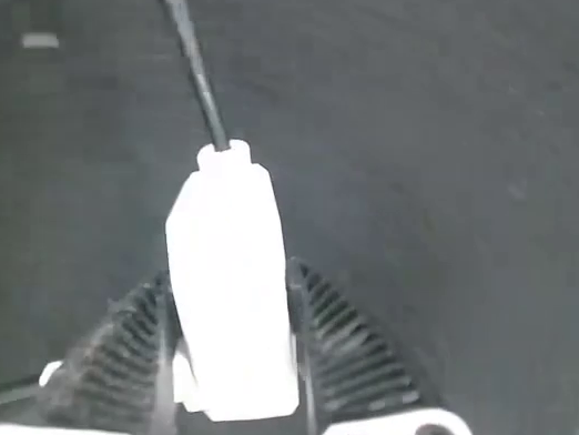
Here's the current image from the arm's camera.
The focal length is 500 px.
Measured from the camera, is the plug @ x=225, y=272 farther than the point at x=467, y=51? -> no
